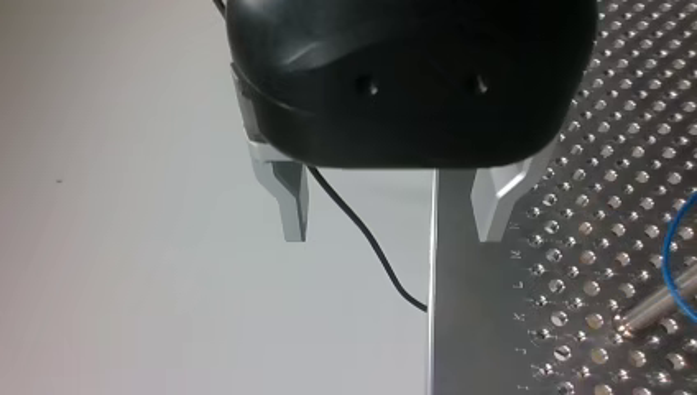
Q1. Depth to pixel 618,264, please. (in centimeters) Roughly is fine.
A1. 31 cm.

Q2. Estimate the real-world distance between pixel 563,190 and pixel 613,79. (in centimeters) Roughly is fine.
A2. 10 cm.

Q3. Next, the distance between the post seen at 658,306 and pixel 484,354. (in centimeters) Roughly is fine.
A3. 9 cm.

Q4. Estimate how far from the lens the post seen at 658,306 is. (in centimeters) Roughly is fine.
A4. 25 cm.

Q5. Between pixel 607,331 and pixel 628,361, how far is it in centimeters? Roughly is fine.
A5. 2 cm.

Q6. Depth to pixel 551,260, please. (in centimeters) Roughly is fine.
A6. 31 cm.

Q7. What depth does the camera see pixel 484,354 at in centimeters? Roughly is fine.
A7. 29 cm.

